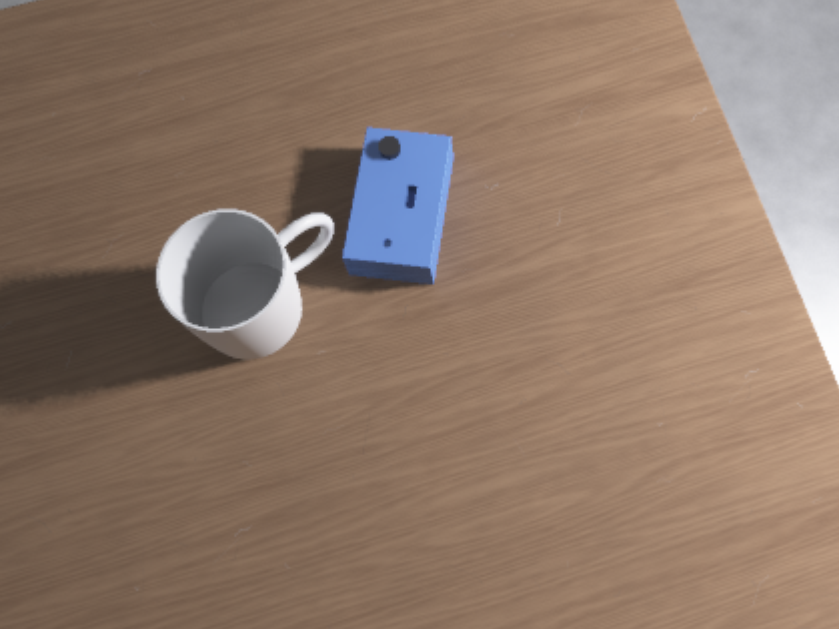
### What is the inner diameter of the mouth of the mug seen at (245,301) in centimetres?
8.7 cm

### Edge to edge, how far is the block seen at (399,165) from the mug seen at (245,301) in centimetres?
1.0 cm

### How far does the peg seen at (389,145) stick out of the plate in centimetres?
0.8 cm

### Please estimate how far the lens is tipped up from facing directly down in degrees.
18 deg

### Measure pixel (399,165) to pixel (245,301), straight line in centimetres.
16.1 cm

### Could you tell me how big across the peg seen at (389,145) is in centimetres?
1.7 cm

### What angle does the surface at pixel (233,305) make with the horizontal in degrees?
0 deg

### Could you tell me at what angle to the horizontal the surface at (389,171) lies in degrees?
0 deg

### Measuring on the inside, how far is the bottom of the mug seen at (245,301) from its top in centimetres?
9.4 cm

